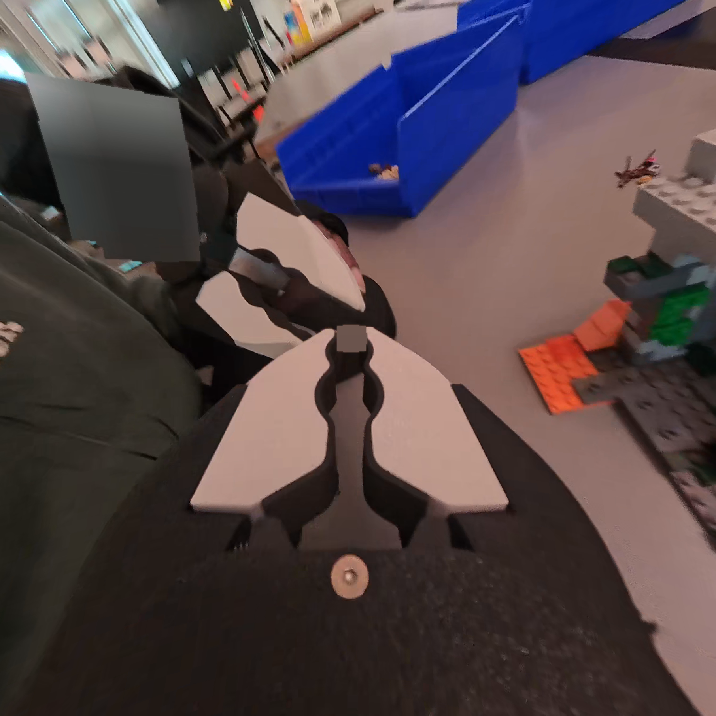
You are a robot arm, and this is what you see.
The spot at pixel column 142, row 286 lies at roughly 32.5 cm from the camera.
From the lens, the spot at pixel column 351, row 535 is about 18.8 cm away.
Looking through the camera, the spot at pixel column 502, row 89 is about 40.4 cm away.
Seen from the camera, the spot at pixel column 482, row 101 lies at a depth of 38.3 cm.
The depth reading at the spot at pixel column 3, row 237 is 21.5 cm.
